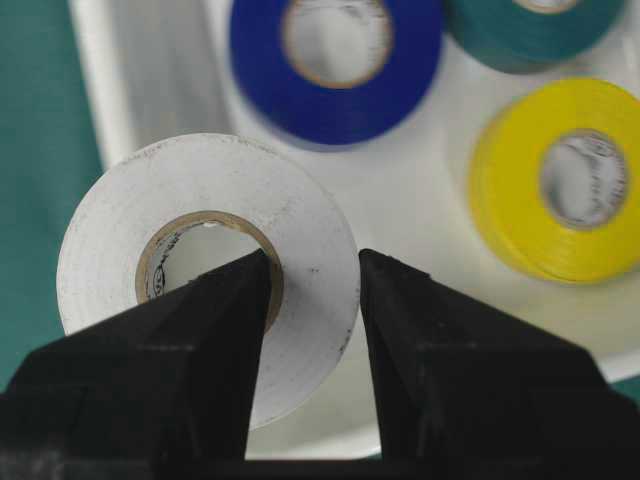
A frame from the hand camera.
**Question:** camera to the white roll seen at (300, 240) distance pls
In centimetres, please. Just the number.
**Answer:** 15.8

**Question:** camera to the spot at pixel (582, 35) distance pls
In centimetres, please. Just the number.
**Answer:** 23.9

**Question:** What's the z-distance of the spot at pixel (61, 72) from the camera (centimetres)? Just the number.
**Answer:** 22.7

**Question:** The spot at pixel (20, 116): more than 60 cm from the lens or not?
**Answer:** No.

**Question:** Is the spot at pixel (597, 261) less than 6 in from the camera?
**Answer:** No.

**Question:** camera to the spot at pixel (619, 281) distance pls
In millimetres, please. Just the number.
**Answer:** 258

